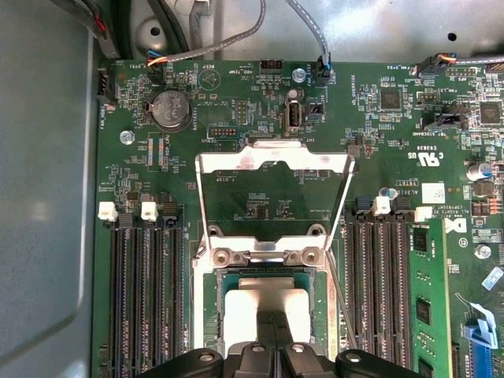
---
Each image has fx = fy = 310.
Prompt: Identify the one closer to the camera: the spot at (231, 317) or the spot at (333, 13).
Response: The spot at (231, 317), it seems.

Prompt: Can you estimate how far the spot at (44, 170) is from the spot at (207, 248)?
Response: Close to 80 millimetres.

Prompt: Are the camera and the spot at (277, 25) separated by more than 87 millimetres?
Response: Yep.

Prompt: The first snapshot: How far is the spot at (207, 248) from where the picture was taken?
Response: It's about 160 millimetres away.

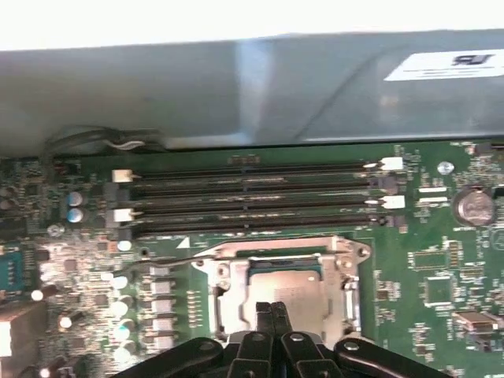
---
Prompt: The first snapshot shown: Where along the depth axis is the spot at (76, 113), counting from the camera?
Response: Depth: 152 millimetres.

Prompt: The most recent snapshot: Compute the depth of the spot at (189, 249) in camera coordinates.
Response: It's roughly 179 millimetres from the lens.

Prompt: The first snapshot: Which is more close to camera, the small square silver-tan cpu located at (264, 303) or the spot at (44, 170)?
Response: Should be the spot at (44, 170).

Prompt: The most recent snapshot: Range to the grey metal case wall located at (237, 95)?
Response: I'd estimate 99 millimetres.

